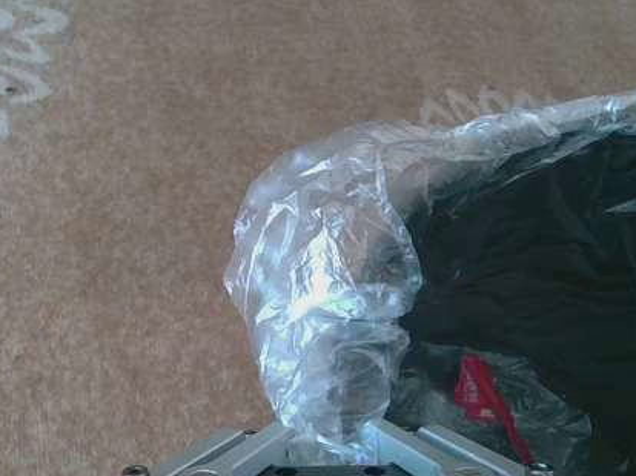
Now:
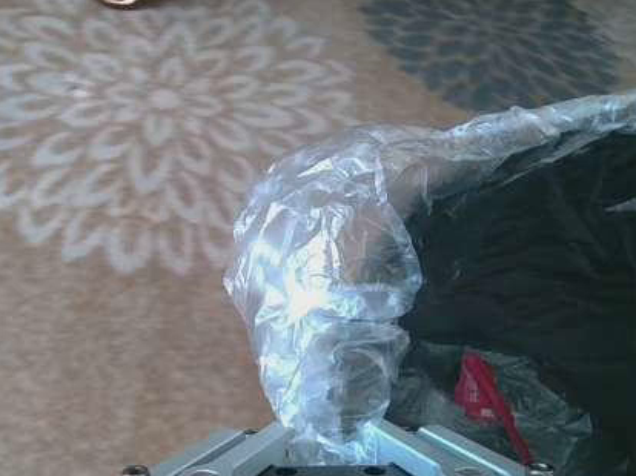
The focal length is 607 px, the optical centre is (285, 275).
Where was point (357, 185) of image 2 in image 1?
moved
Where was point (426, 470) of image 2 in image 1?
moved
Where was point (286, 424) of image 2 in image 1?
moved
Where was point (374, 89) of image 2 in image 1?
out of view
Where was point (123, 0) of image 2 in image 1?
out of view
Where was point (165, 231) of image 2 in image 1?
out of view
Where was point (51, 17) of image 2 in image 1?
out of view
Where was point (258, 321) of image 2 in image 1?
moved
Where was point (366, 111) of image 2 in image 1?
out of view
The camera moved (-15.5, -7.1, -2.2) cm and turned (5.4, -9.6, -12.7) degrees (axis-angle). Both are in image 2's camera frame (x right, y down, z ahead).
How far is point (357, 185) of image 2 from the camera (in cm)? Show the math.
In image 1: it moved, so can't triangulate
Depth by eye ≈ 16.2 cm
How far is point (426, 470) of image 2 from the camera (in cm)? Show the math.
In image 1: it moved, so can't triangulate
Depth by eye ≈ 14.0 cm
